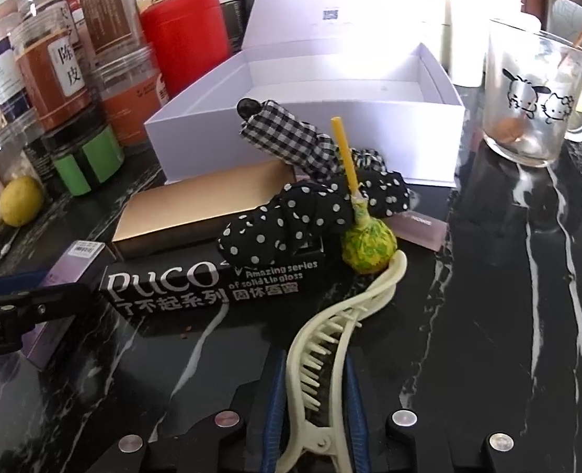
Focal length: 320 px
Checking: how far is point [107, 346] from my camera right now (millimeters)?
roughly 150 mm
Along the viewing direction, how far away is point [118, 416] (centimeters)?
roughly 12.0 cm
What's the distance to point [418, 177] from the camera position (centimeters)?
roughly 19.9 cm
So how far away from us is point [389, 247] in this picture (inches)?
roughly 5.4 in
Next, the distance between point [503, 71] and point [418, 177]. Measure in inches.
roughly 4.2 in
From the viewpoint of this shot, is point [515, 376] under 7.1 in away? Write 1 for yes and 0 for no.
1
